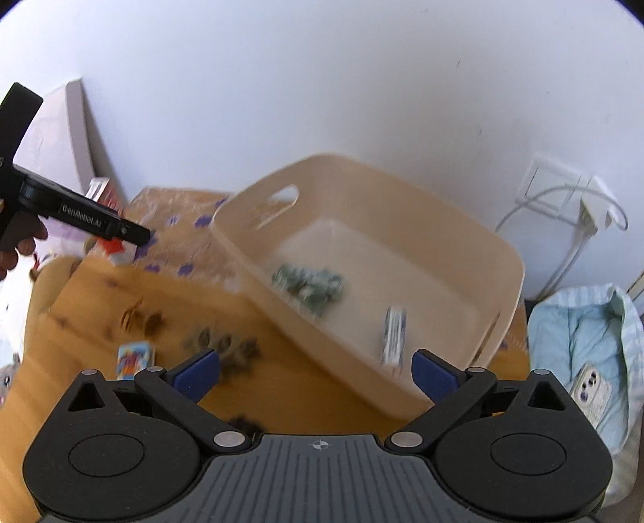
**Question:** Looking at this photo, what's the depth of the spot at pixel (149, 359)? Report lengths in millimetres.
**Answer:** 301 mm

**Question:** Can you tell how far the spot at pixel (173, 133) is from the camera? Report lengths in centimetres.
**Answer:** 43.7 cm

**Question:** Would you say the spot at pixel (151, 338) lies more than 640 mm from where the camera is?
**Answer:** no

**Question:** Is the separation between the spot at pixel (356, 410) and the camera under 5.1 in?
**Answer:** no

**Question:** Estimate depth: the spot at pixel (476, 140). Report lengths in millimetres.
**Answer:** 322 mm

